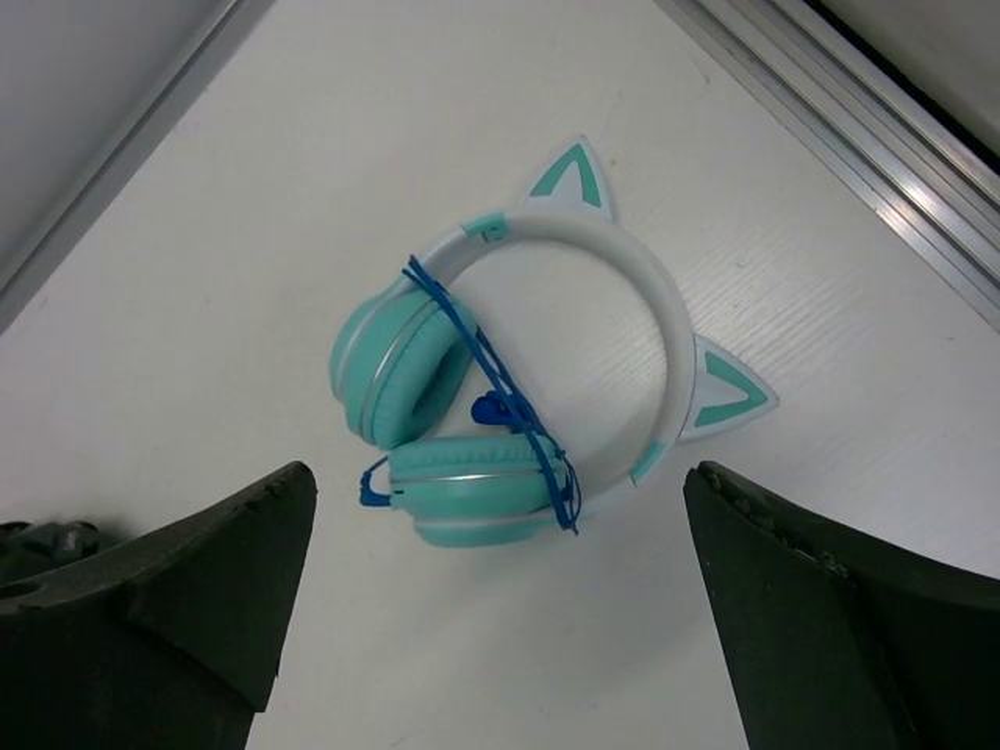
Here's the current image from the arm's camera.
1. State whether the teal headphones near 399,367 appears left or right of the gripper. Answer in JSON.
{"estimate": "left"}
2. how far in front of the tool tip is the teal headphones near 399,367, along the approach
Use inches. Answer in JSON.
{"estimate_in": 4.8}
